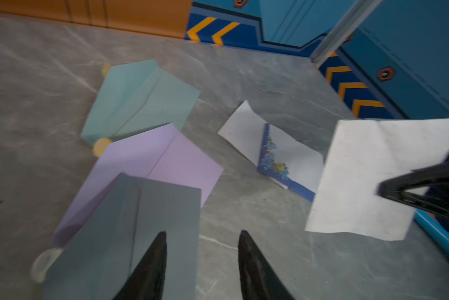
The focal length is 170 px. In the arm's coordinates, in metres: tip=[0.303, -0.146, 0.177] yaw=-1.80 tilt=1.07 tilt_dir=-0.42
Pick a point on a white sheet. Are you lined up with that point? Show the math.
White sheet: pixel (377, 150)
Going straight down, the gripper lands at: (164, 252)
Offset right in the image ≈ 0.142 m
Offset up in the image ≈ 0.062 m
Image right, in the arm's axes = (cos(yaw), sin(yaw)) = (cos(-1.80), sin(-1.80)) = (-0.227, -0.974)
Image up, in the arm's axes = (-sin(yaw), cos(yaw)) = (0.974, -0.227)
Move = offset right × image right + offset up × image up = 0.142 × (-0.227, -0.974) + 0.062 × (0.974, -0.227) = (0.028, -0.152) m
Target = tip + move = (0.303, -0.146) + (0.028, -0.152) = (0.331, -0.298) m
Distance to move = √(0.028² + (-0.152)²) = 0.155 m
Lined up (within 0.02 m)? 0.155 ≥ 0.02, so no
